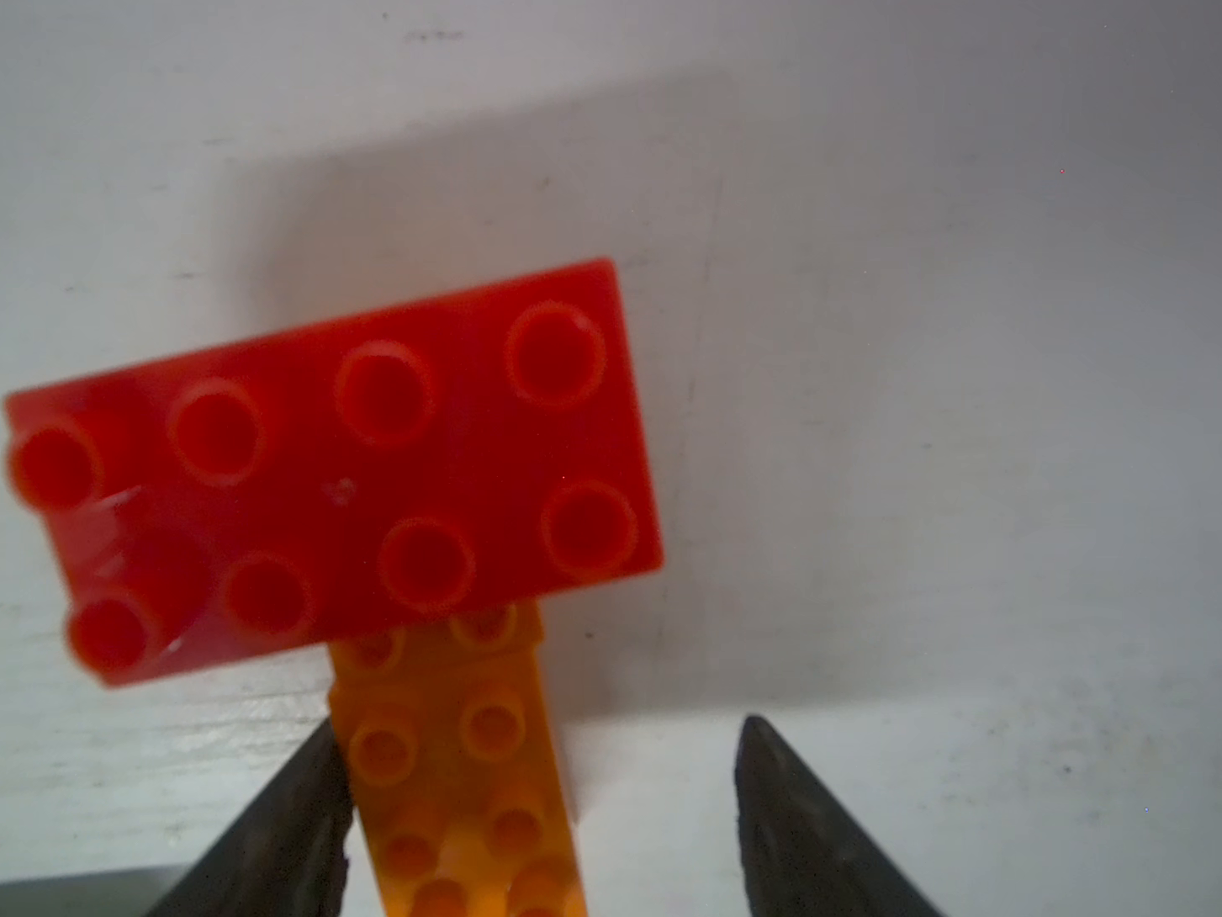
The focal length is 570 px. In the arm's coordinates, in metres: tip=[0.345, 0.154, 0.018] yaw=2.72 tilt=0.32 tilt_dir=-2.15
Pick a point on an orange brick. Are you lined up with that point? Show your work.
Orange brick: at (465, 764)
Going straight down, the gripper lands at: (537, 748)
Error right in the image ≈ -0.012 m
Error up in the image ≈ 0.007 m (measured parallel to the ground, though from here the point appears below the landing spot)
Image right, in the arm's axes = (cos(yaw), sin(yaw)) = (cos(2.72), sin(2.72)) = (-0.912, 0.409)
Image up, in the arm's axes = (-sin(yaw), cos(yaw)) = (-0.409, -0.912)
Move = error right * image right + error up * image up = -0.012 * (-0.912, 0.409) + 0.007 * (-0.409, -0.912) = (0.008, -0.011) m
New position = tip + move = (0.345, 0.154) + (0.008, -0.011) = (0.353, 0.143) m
Length of the move = sqrt(0.008^2 + (-0.011)^2) = 0.014 m
Lined up (within 0.02 m)? 0.014 < 0.02, so yes
